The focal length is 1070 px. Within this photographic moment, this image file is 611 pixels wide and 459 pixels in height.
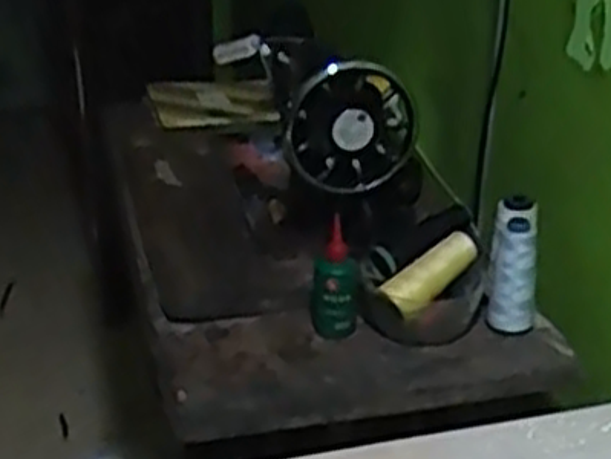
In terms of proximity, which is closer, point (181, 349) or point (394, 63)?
point (181, 349)

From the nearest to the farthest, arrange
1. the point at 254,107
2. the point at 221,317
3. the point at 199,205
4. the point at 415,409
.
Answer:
the point at 415,409
the point at 221,317
the point at 199,205
the point at 254,107

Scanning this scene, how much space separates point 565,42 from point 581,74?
5.3 cm

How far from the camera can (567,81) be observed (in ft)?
3.382

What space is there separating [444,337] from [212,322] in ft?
0.732

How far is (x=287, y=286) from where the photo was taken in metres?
1.066

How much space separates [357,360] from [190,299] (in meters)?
0.178

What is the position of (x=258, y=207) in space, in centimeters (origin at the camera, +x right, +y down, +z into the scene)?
(-5.1, -2.4, 116.7)

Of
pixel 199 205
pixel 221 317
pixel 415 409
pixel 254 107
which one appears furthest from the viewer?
pixel 254 107

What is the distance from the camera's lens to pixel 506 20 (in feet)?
3.559

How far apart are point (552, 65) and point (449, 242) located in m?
0.222

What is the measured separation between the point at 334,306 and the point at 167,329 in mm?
167

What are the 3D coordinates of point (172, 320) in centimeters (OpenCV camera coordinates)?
(-12.9, 8.8, 104.1)

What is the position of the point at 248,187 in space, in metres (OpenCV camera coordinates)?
(-0.067, -0.050, 1.282)

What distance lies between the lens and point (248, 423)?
2.963 ft

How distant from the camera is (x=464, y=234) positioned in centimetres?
101.2

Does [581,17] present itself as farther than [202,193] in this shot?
No

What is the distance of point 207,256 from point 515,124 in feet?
1.161

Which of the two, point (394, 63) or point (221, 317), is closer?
point (221, 317)

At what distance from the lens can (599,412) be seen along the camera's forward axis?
88.5 cm

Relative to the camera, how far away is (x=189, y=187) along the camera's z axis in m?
1.291

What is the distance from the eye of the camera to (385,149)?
1.057 meters

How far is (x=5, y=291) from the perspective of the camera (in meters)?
2.392
